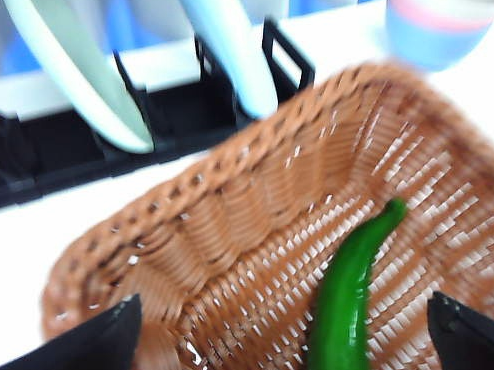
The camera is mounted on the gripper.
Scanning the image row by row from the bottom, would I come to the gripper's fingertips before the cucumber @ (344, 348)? No.
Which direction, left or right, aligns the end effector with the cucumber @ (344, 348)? Right.
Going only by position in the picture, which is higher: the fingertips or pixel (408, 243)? Pixel (408, 243).
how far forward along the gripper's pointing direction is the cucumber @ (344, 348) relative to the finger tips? 0.095 m.
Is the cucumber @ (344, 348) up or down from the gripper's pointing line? Down.
